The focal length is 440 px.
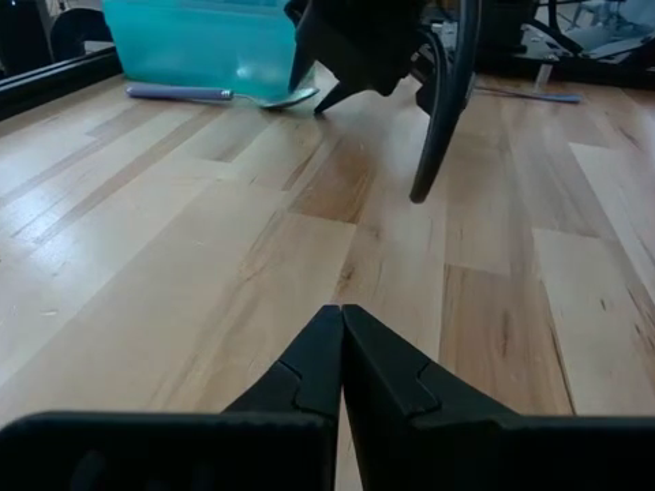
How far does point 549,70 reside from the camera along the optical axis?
0.487 meters

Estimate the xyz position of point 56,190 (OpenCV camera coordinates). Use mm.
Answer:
(-150, -31, 236)

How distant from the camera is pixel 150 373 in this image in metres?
0.143

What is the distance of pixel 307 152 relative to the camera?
0.302m

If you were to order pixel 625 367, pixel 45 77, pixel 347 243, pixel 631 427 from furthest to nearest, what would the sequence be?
pixel 45 77, pixel 347 243, pixel 625 367, pixel 631 427

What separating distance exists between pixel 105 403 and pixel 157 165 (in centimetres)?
17.2

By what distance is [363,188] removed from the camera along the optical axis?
10.39 inches

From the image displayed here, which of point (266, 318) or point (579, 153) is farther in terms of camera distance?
point (579, 153)

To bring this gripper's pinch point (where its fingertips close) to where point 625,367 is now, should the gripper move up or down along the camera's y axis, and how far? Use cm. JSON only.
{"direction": "down", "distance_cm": 2.4}

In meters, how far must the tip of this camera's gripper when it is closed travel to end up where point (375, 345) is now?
0.029

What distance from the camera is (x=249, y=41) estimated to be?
14.69 inches

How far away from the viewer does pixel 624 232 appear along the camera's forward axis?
0.796 ft

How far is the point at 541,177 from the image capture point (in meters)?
0.293

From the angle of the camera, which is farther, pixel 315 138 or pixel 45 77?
pixel 45 77

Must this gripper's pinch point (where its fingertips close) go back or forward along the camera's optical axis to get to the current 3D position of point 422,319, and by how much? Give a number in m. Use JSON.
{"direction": "forward", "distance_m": 0.066}

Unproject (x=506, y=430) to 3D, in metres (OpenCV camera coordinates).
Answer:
(0.015, 0.016, 0.038)

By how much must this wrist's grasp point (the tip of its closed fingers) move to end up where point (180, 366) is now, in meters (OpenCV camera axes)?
(-0.054, 0.021, 0.037)

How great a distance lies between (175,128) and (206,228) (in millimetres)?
140

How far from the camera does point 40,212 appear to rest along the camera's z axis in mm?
217

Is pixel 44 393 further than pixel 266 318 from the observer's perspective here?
No

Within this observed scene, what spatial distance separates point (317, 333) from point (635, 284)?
0.184 meters

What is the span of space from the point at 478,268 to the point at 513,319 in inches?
1.33

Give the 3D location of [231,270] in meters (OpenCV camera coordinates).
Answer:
(-0.042, 0.011, 0.191)

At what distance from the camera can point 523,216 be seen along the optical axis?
250 mm

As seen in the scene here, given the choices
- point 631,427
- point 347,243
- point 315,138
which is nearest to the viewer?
point 631,427

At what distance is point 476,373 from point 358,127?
0.235 metres

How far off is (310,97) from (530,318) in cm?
29.1
